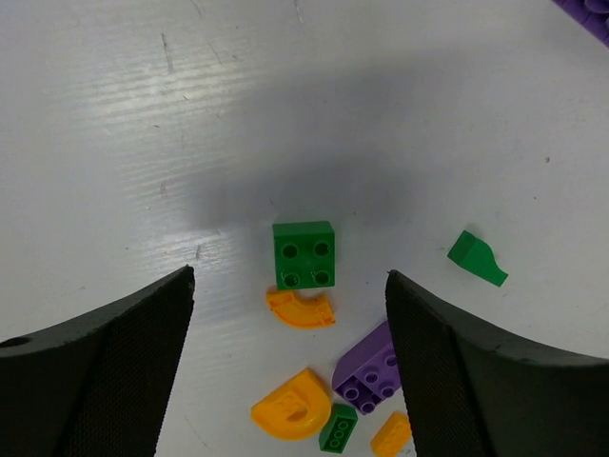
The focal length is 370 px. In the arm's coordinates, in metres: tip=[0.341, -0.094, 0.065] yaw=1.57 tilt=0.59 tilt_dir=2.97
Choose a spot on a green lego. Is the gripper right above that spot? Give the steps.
Green lego: at (303, 243)
Going straight down, the gripper lands at: (282, 239)
Offset right in the picture ≈ 0.010 m
Offset up in the picture ≈ -0.002 m
Picture right, in the arm's axes = (cos(yaw), sin(yaw)) = (cos(1.57), sin(1.57)) = (0.001, 1.000)
Picture up, in the arm's axes = (-sin(yaw), cos(yaw)) = (-1.000, 0.001)
Move = offset right * picture right + offset up * picture up = 0.010 * (0.001, 1.000) + (-0.002) * (-1.000, 0.001) = (0.002, 0.010) m
Goal = tip + move = (0.341, -0.094) + (0.002, 0.010) = (0.343, -0.084) m
Distance to move = sqrt(0.002^2 + 0.010^2) = 0.010 m
Lined up (within 0.02 m)? 0.010 < 0.02, so yes
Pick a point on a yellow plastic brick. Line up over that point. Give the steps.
Yellow plastic brick: at (297, 409)
Going straight down, the gripper lands at: (282, 239)
Offset right in the picture ≈ 0.008 m
Offset up in the picture ≈ -0.121 m
Picture right, in the arm's axes = (cos(yaw), sin(yaw)) = (cos(1.57), sin(1.57)) = (0.001, 1.000)
Picture up, in the arm's axes = (-sin(yaw), cos(yaw)) = (-1.000, 0.001)
Move = offset right * picture right + offset up * picture up = 0.008 * (0.001, 1.000) + (-0.121) * (-1.000, 0.001) = (0.121, 0.008) m
Goal = tip + move = (0.341, -0.094) + (0.121, 0.008) = (0.462, -0.086) m
Distance to move = sqrt(0.121^2 + 0.008^2) = 0.121 m
Lined up before the move (within 0.02 m)? 0.121 >= 0.02, so no
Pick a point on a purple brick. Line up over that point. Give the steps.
Purple brick: at (366, 376)
Going straight down, the gripper lands at: (282, 239)
Offset right in the picture ≈ 0.049 m
Offset up in the picture ≈ -0.087 m
Picture right, in the arm's axes = (cos(yaw), sin(yaw)) = (cos(1.57), sin(1.57)) = (0.001, 1.000)
Picture up, in the arm's axes = (-sin(yaw), cos(yaw)) = (-1.000, 0.001)
Move = offset right * picture right + offset up * picture up = 0.049 * (0.001, 1.000) + (-0.087) * (-1.000, 0.001) = (0.087, 0.049) m
Goal = tip + move = (0.341, -0.094) + (0.087, 0.049) = (0.428, -0.045) m
Distance to move = sqrt(0.087^2 + 0.049^2) = 0.100 m
Lined up before the move (within 0.02 m)? 0.100 >= 0.02, so no
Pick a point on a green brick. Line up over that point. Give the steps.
Green brick: at (335, 435)
Going straight down, the gripper lands at: (282, 239)
Offset right in the picture ≈ 0.034 m
Offset up in the picture ≈ -0.144 m
Picture right, in the arm's axes = (cos(yaw), sin(yaw)) = (cos(1.57), sin(1.57)) = (0.001, 1.000)
Picture up, in the arm's axes = (-sin(yaw), cos(yaw)) = (-1.000, 0.001)
Move = offset right * picture right + offset up * picture up = 0.034 * (0.001, 1.000) + (-0.144) * (-1.000, 0.001) = (0.144, 0.034) m
Goal = tip + move = (0.341, -0.094) + (0.144, 0.034) = (0.485, -0.060) m
Distance to move = sqrt(0.144^2 + 0.034^2) = 0.148 m
Lined up before the move (within 0.02 m)? 0.148 >= 0.02, so no
